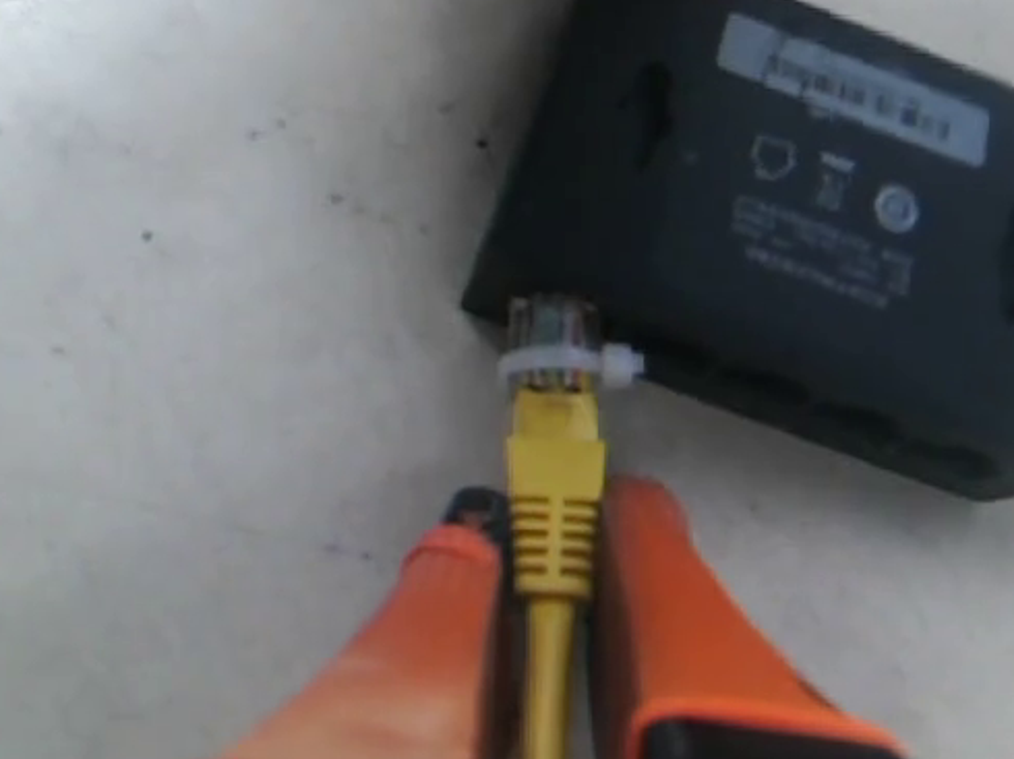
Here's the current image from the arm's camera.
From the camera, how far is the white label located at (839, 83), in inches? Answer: 5 inches
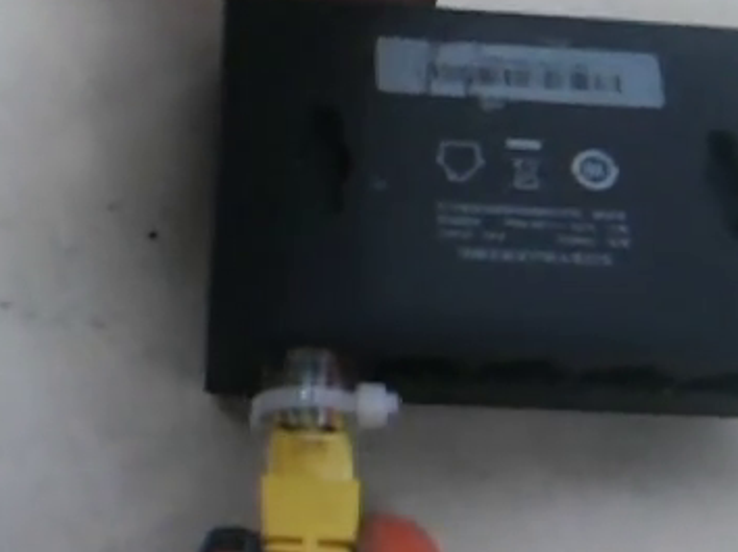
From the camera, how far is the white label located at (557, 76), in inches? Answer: 5 inches
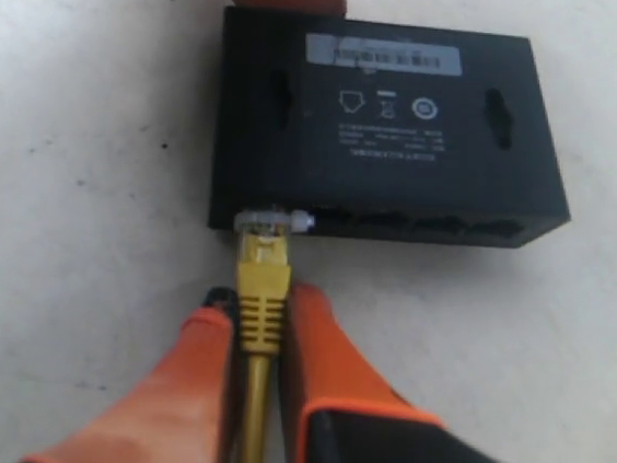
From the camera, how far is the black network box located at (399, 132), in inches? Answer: 5 inches
